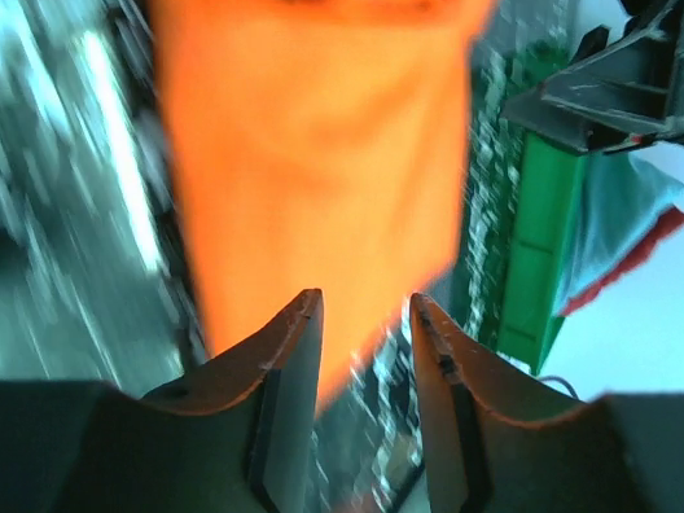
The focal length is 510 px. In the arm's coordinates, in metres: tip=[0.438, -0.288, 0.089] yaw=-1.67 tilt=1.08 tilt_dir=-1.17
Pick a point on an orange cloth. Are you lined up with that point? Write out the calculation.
Orange cloth: pixel (314, 40)
Going straight down, the gripper lands at: (228, 258)
Error right in the image: about 0.045 m
Error up in the image: about 0.070 m
Image right, in the arm's axes = (cos(yaw), sin(yaw)) = (cos(-1.67), sin(-1.67)) = (-0.099, -0.995)
Image up, in the arm's axes = (-sin(yaw), cos(yaw)) = (0.995, -0.099)
Move = error right * image right + error up * image up = 0.045 * (-0.099, -0.995) + 0.070 * (0.995, -0.099) = (0.065, -0.052) m
Target = tip + move = (0.438, -0.288) + (0.065, -0.052) = (0.503, -0.340) m
Length of the move = sqrt(0.065^2 + (-0.052)^2) = 0.083 m
Lined up (within 0.02 m)? 0.083 >= 0.02, so no
